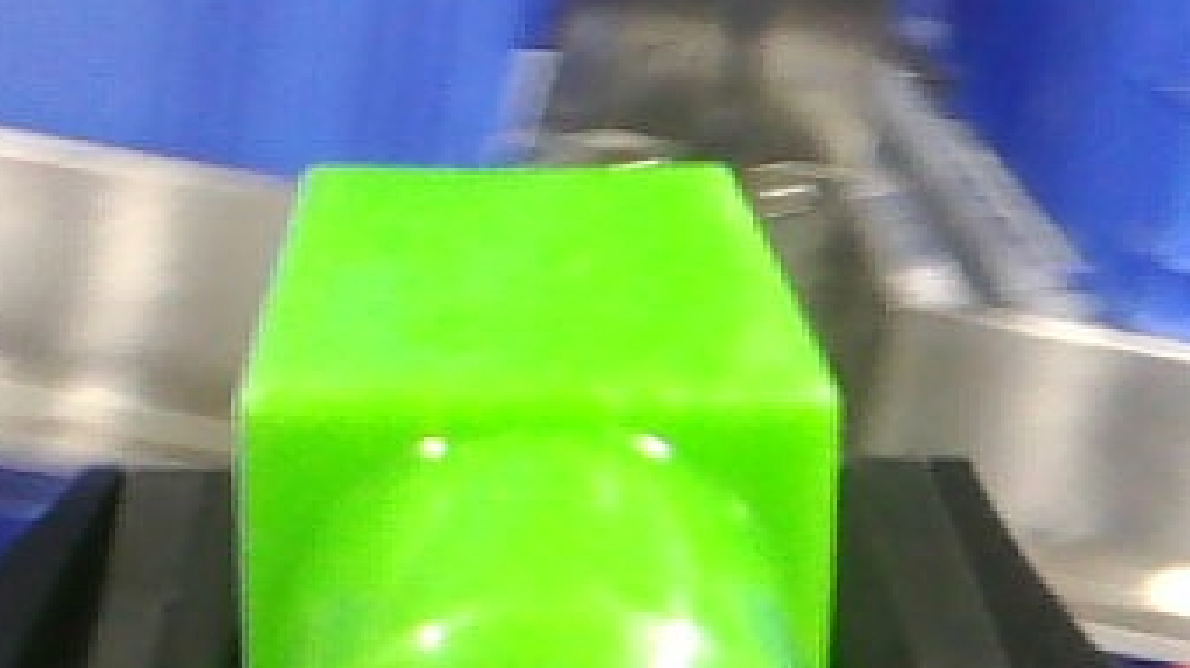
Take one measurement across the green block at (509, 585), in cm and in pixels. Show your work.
True size ≈ 3.3 cm
Edges: (241, 590), (836, 580)
Apparent size = √((836 - 241)² + (590 - 580)²) = 595 px
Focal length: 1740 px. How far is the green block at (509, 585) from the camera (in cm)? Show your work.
Depth = focal length × true size / apparent size = 1740 × 3.3 / 595 = 9.7 cm
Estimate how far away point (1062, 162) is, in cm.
68.0
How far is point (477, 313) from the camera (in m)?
0.10
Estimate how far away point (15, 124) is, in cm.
55.2
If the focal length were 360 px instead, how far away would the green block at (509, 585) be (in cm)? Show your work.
Depth = focal length × true size / apparent size = 360 × 3.3 / 595 = 2.0 cm
